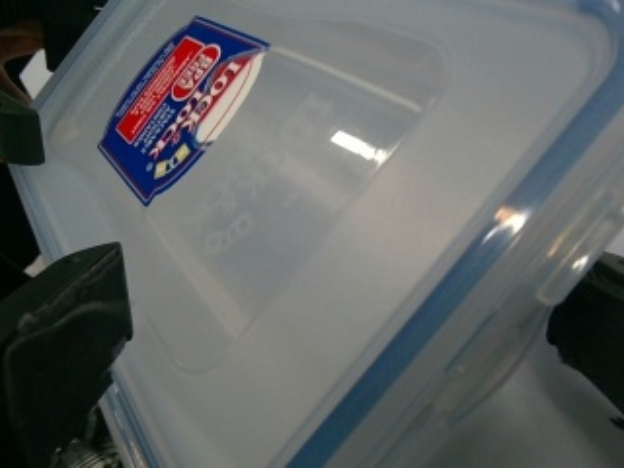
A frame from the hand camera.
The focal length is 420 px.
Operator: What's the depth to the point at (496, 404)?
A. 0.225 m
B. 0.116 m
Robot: B.
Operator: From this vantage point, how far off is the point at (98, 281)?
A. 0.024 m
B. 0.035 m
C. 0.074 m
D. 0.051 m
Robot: C.
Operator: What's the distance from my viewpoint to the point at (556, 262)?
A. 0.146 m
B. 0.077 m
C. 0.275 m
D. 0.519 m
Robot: B.
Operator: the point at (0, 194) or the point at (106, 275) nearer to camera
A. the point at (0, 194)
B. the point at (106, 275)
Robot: B.
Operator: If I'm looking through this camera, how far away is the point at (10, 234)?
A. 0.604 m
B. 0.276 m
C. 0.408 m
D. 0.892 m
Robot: C.
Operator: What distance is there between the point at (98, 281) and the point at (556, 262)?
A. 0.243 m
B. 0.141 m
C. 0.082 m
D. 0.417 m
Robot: C.
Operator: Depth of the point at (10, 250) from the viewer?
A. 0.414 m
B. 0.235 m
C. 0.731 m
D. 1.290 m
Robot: A.
